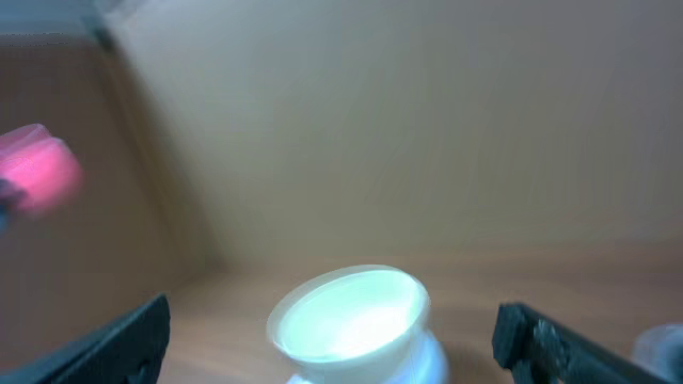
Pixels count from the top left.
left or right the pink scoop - left
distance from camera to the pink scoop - 30.4 cm
